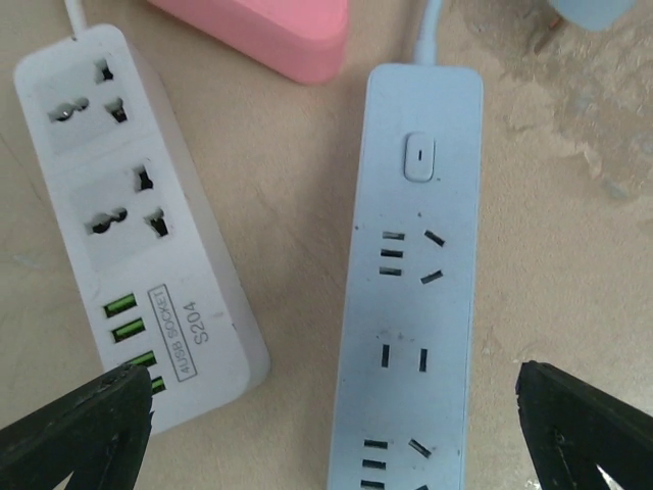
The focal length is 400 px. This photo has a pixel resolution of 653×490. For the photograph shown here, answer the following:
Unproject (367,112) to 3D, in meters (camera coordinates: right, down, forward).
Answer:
(0.015, -0.050, 0.150)

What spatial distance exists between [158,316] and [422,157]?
0.11 m

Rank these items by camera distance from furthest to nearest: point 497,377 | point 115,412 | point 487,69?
1. point 487,69
2. point 497,377
3. point 115,412

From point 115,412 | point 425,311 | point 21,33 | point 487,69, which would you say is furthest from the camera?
point 21,33

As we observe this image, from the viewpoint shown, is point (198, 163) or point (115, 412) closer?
point (115, 412)

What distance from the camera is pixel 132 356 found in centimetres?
13.8

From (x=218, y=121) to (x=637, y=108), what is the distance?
0.18 m

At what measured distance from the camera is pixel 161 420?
13.3cm

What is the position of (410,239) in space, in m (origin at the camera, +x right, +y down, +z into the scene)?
(0.029, -0.002, 0.140)

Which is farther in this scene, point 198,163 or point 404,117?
point 198,163

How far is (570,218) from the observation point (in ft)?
0.54

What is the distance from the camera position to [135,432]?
88 mm

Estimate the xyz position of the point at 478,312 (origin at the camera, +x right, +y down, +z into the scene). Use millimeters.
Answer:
(61, 27, 161)

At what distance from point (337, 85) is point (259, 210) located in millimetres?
68

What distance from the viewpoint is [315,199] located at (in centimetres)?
17.3

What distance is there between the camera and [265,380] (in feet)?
0.53

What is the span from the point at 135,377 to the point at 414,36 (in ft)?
0.58

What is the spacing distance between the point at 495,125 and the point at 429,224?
67mm

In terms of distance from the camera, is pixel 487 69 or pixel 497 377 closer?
pixel 497 377

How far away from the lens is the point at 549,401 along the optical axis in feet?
0.27

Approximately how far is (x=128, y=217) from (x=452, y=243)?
11.8 centimetres

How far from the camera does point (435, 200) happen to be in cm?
14.1

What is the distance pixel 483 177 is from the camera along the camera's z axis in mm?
169
